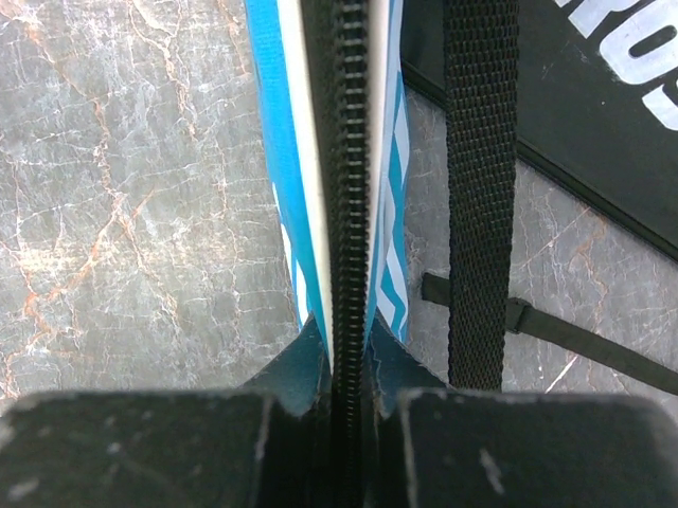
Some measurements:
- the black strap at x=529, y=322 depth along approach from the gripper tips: 81 mm
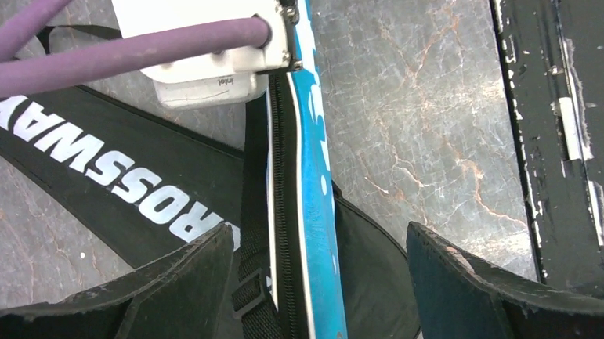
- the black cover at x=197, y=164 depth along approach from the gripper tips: 206 mm
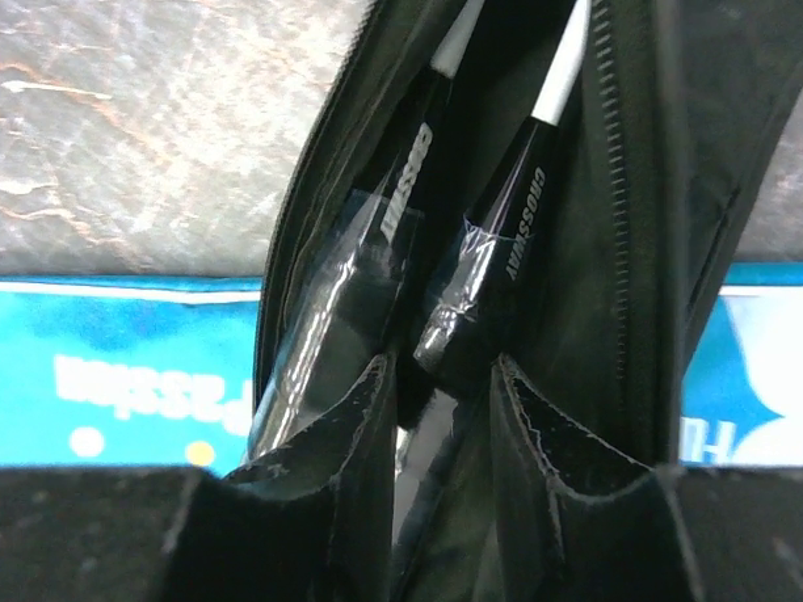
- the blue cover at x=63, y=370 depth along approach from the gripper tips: 16 mm
